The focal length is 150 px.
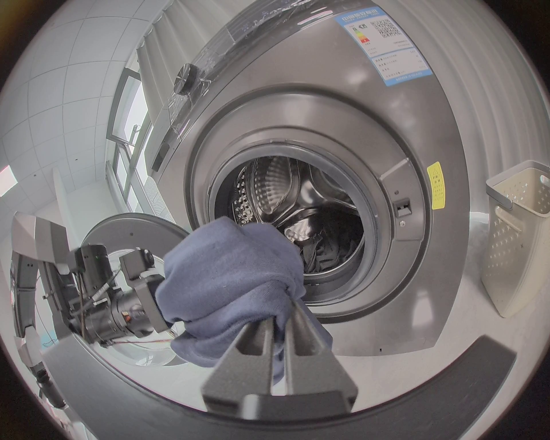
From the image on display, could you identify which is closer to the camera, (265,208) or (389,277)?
(389,277)

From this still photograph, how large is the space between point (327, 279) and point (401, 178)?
0.245m

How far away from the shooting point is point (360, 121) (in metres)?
0.130

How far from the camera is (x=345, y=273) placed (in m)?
0.271

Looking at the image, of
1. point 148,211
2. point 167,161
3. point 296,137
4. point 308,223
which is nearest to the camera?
point 296,137

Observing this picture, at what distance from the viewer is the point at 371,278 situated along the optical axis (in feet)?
0.662

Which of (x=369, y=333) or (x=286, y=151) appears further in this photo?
(x=369, y=333)

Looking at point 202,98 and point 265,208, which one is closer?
point 202,98

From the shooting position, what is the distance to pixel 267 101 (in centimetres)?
15.8

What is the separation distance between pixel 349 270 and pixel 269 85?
330mm

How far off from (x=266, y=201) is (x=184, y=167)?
345 mm

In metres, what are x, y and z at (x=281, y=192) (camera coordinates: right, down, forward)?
(0.021, -0.096, 0.527)

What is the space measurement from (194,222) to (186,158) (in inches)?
6.19

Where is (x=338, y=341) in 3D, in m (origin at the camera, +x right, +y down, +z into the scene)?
(0.169, 0.328, 0.308)

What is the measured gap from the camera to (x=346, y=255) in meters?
0.337

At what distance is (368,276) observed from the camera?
0.203 m

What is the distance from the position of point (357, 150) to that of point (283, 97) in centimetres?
10.9

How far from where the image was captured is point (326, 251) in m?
0.358

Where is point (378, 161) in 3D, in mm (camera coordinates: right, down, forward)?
(117, -65, 141)

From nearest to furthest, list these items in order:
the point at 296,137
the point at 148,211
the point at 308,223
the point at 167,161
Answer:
the point at 296,137
the point at 167,161
the point at 308,223
the point at 148,211

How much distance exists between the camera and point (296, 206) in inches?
20.43

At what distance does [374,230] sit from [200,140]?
30.7 cm

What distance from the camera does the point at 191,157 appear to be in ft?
0.818
